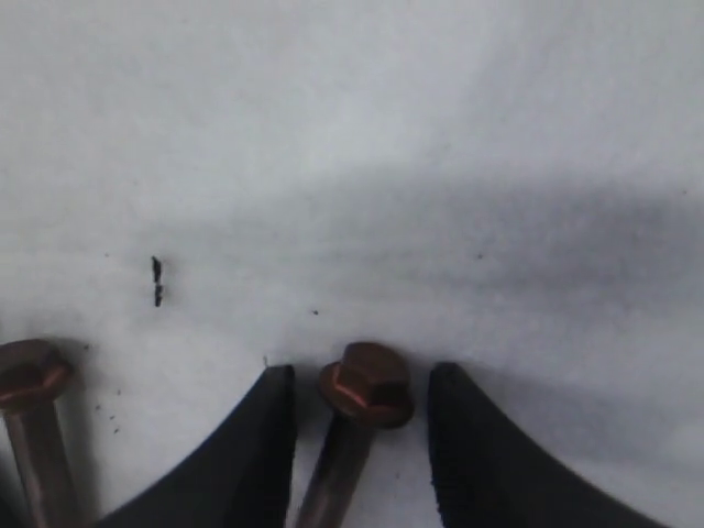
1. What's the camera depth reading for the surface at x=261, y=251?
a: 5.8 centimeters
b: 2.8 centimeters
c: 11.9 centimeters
c
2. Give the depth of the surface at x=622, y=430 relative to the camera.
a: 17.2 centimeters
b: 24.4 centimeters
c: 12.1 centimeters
c
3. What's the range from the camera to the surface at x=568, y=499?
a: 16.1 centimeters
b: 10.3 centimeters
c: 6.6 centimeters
c
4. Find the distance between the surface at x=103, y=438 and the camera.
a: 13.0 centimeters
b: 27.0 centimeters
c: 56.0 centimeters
a
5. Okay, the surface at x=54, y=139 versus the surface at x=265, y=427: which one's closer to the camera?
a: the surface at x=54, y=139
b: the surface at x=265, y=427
b
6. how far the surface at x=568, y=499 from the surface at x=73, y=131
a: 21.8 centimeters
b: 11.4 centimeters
b
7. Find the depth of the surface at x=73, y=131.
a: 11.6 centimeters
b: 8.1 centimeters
a
